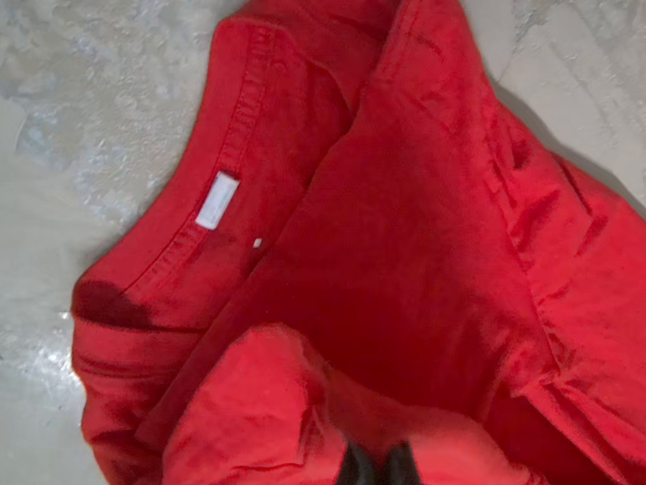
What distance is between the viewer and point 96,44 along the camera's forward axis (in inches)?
7.71

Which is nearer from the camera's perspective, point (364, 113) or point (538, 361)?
point (364, 113)

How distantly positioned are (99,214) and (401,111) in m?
0.152

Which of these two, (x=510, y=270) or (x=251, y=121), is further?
(x=510, y=270)

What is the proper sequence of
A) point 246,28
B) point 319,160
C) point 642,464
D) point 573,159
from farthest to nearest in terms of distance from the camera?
1. point 642,464
2. point 573,159
3. point 319,160
4. point 246,28

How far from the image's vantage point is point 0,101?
0.198m

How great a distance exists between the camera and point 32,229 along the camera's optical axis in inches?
8.35

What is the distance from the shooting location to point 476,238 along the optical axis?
231 millimetres

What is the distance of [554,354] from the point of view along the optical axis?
261 millimetres

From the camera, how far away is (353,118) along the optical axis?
0.209m

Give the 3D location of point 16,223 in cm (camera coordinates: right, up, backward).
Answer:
(-13.6, 0.9, -21.1)

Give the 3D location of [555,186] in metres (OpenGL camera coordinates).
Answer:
(0.135, 0.030, -0.226)

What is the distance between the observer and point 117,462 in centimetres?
22.9

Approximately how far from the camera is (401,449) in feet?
0.278

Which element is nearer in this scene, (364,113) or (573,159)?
(364,113)

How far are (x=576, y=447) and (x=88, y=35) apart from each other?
1.183ft

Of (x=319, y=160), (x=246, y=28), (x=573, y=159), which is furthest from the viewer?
(x=573, y=159)

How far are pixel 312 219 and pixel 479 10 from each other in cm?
14.0

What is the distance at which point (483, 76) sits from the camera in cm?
20.6

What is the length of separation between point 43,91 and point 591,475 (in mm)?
386

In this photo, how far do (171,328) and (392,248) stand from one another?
0.117 metres

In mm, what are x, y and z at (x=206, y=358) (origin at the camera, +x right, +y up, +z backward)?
(-56, -52, -223)
